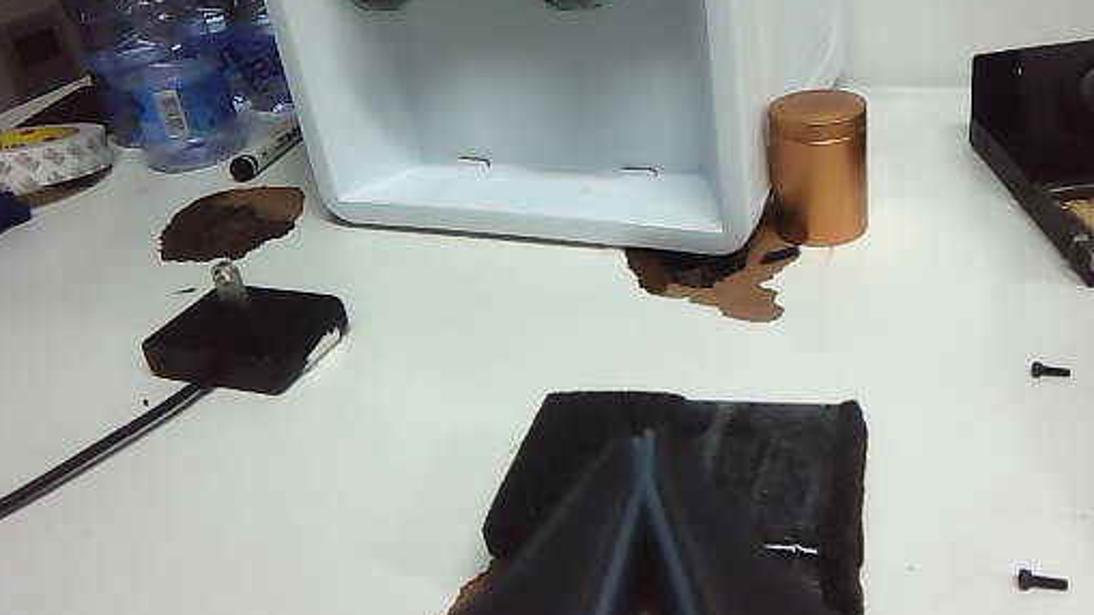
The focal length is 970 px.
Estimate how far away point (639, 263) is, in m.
0.475
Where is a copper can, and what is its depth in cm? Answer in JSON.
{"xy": [815, 123], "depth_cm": 44.9}
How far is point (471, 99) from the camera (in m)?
0.528
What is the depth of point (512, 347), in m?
0.424
